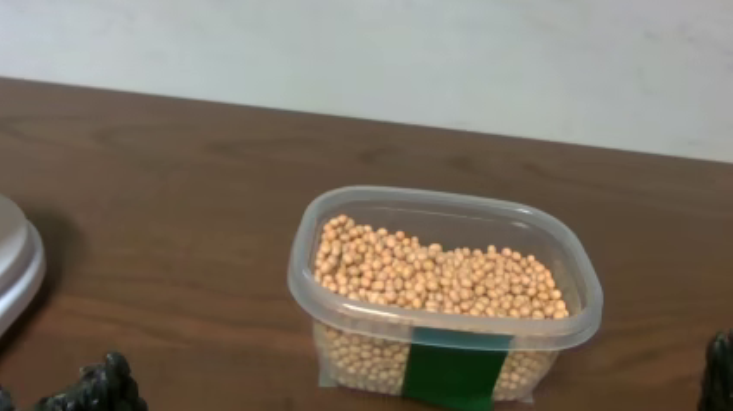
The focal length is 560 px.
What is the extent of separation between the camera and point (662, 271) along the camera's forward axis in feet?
1.419

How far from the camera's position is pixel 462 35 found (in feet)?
1.912

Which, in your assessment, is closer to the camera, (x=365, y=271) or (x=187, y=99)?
(x=365, y=271)

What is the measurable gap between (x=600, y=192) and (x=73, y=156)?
48.1 cm

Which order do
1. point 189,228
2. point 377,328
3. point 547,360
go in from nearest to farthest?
point 377,328
point 547,360
point 189,228

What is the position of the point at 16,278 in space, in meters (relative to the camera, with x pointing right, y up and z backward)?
(-0.190, -0.040, -0.318)

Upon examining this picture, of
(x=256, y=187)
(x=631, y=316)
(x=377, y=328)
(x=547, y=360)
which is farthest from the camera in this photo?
(x=256, y=187)

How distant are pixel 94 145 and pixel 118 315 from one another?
22.7 centimetres

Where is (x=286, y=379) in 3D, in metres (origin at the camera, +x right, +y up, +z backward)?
(-0.043, -0.094, -0.307)

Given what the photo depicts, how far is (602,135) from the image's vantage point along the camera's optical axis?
638 millimetres

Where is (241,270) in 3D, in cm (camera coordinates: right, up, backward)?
(-8.3, -4.3, -38.1)

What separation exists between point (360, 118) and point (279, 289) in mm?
302

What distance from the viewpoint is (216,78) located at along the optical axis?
604mm

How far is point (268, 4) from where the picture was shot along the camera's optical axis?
566 mm

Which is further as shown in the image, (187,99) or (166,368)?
(187,99)

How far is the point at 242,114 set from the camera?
1.960 feet

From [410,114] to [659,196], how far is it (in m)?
0.274

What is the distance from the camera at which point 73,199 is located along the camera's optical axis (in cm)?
43.4

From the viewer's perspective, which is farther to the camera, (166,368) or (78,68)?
(78,68)

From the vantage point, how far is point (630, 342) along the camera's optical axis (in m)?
0.357

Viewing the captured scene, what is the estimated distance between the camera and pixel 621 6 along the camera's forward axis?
56.8 centimetres

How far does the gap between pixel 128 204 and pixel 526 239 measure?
11.53 inches
